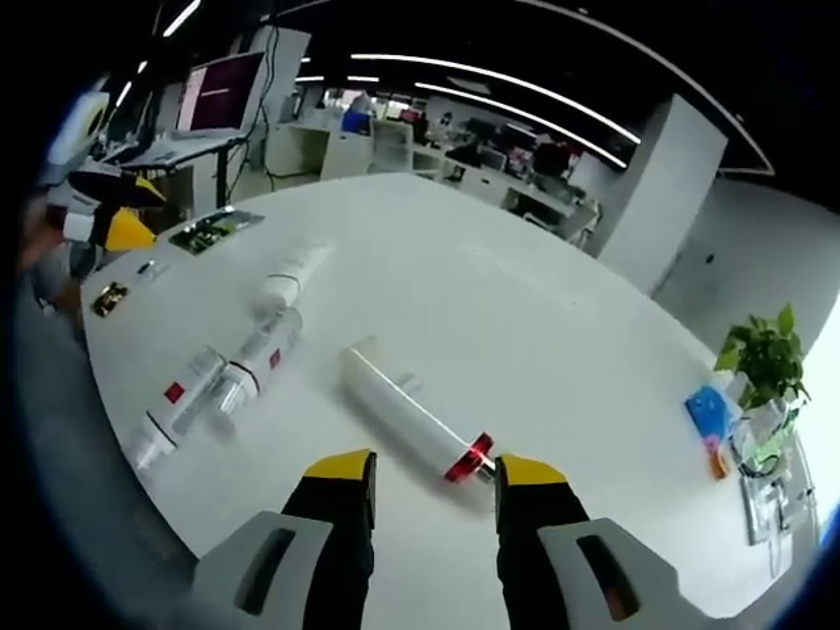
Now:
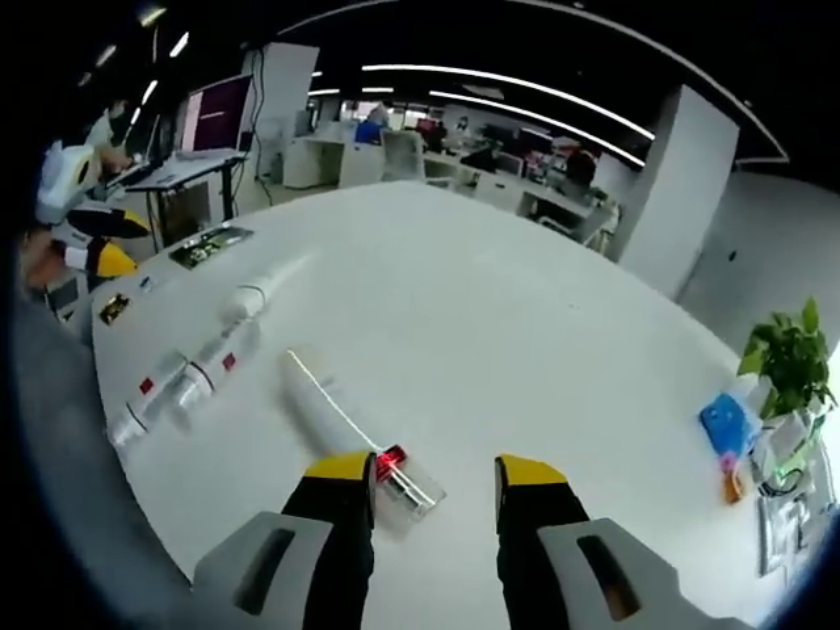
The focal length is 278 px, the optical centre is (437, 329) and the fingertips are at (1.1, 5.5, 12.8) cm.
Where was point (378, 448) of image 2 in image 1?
[463, 441]
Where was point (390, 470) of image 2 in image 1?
[481, 460]
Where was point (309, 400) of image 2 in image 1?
[381, 398]
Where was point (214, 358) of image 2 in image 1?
[259, 356]
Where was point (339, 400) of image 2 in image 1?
[418, 398]
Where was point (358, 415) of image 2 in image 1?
[443, 411]
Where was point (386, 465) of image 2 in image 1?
[477, 456]
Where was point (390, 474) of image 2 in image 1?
[481, 464]
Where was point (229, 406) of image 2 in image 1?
[278, 407]
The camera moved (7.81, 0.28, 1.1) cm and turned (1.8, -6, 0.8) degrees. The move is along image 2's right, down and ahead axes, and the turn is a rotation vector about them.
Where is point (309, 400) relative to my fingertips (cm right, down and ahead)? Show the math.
Same point in image 1: (381, 398)
Lens distortion: too large to triangulate
Depth by eye ≈ 18.3 cm
Right of the camera ≈ -9.4 cm
Down from the camera ≈ 5.3 cm
From the fingertips = (right, down, depth) − fingertips = (-9.4, 5.3, 18.3) − (1.1, 5.5, 12.8) = (-10.5, -0.2, 5.5) cm
Between the fingers? no
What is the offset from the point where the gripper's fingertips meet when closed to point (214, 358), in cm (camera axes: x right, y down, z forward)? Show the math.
Same point in image 1: (259, 356)
Lens distortion: too large to triangulate
Depth by eye ≈ 18.6 cm
Right of the camera ≈ -19.7 cm
Down from the camera ≈ 2.6 cm
From the fingertips = (right, down, depth) − fingertips = (-19.7, 2.6, 18.6) − (1.1, 5.5, 12.8) = (-20.8, -2.9, 5.8) cm
Between the fingers? no
